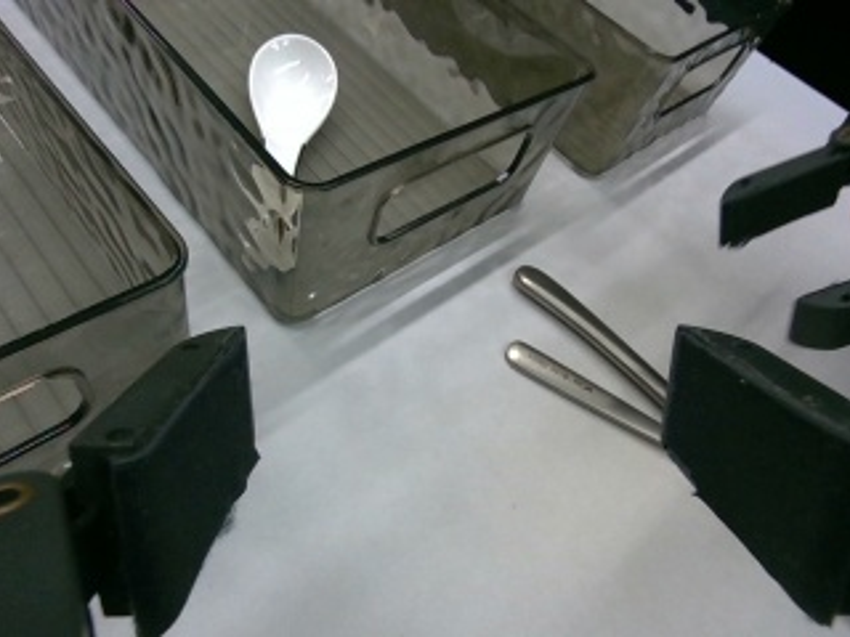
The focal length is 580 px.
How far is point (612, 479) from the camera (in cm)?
22.3
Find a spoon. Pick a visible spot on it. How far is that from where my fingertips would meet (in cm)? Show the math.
Where the fingertips would meet: pixel (463, 357), depth ~ 11.4 cm
Spoon: pixel (290, 65), depth ~ 28.4 cm
Ahead = object depth - fingertip depth = 28.4 - 11.4 = 17.0 cm
Right of the fingertips ~ -7.1 cm
Down from the fingertips ~ -13.3 cm
Total distance = sqrt(ahead**2 + right**2 + down**2) = sqrt(17.0**2 + (-7.1)**2 + (-13.3)**2) = 22.7 cm
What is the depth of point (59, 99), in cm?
16.1
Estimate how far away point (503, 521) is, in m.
0.204
